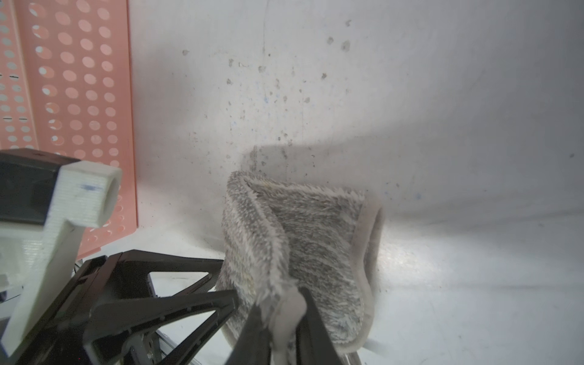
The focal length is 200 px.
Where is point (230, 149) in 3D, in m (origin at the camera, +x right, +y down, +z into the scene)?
(-0.047, -0.027, 0.177)

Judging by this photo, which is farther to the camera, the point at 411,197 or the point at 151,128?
the point at 151,128

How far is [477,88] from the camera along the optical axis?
9.4 centimetres

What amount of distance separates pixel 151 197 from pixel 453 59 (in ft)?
1.020

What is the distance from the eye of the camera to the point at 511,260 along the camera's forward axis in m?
0.099

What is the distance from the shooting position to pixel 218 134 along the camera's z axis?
181mm

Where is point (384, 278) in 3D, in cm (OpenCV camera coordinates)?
(6.4, 5.8, 13.2)

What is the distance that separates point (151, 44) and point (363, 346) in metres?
0.315

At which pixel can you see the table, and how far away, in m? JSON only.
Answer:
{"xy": [443, 285], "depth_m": 0.116}

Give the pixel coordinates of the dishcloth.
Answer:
(300, 239)

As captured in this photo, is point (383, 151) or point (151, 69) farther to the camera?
point (151, 69)

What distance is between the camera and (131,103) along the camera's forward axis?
0.248m

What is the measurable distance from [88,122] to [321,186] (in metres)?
0.257

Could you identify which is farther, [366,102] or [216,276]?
[216,276]

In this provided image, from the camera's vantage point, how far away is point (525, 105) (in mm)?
87

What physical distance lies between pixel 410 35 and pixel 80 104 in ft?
0.965

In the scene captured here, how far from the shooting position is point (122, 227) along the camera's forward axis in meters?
0.281

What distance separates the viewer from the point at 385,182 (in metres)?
0.121

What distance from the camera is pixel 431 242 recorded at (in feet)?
0.376
